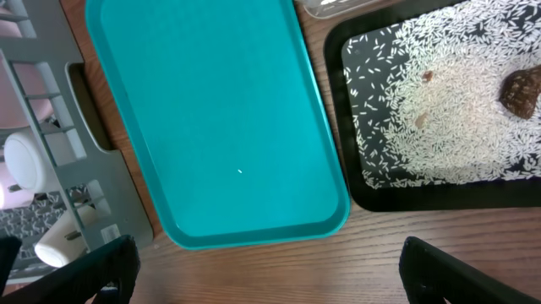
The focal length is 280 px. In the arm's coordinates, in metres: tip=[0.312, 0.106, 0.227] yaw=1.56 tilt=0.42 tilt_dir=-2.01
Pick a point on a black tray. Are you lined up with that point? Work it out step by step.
Black tray: at (483, 194)
Where the gripper would land: (348, 134)
Error right in the picture ≈ 0.130 m
Error up in the picture ≈ -0.048 m
Picture right, in the arm's axes = (cos(yaw), sin(yaw)) = (cos(1.56), sin(1.56)) = (0.011, 1.000)
Picture up, in the arm's axes = (-sin(yaw), cos(yaw)) = (-1.000, 0.011)
Move = error right · picture right + error up · picture up = 0.130 · (0.011, 1.000) + (-0.048) · (-1.000, 0.011) = (0.049, 0.129) m
Target = tip + move = (0.312, 0.106) + (0.049, 0.129) = (0.361, 0.235) m
Distance to move = √(0.049² + 0.129²) = 0.138 m
Lined up (within 0.02 m)? 0.138 ≥ 0.02, so no
